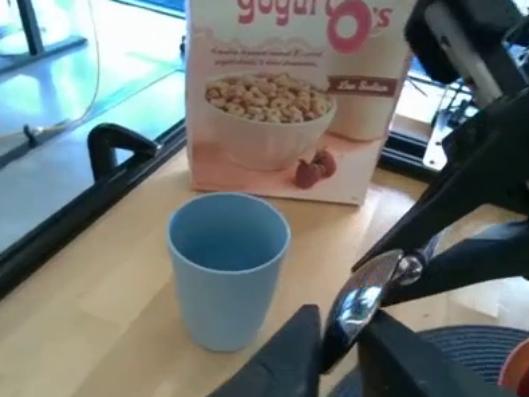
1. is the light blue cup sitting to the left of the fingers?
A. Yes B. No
A. Yes
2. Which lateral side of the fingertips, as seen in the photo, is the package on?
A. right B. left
B. left
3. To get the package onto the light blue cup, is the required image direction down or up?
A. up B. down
B. down
